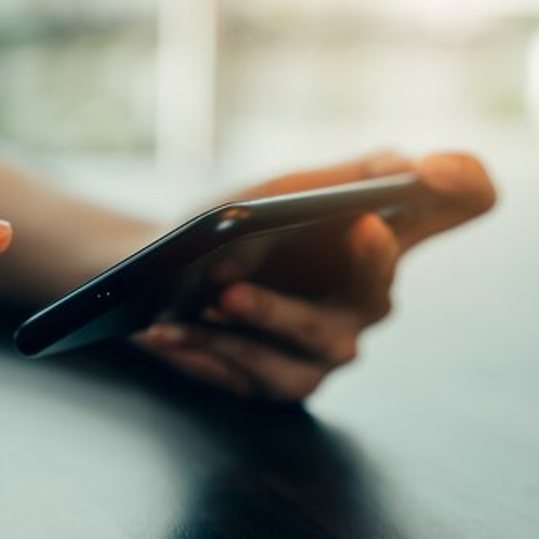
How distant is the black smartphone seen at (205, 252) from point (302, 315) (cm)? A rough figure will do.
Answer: Roughly 13cm
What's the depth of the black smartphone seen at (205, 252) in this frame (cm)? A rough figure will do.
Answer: Roughly 43cm
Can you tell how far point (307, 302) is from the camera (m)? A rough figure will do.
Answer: Roughly 0.55m
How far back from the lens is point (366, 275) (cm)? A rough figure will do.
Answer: Roughly 55cm
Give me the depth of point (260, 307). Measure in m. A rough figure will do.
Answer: Roughly 0.54m
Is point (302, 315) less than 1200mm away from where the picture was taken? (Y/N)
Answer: Y
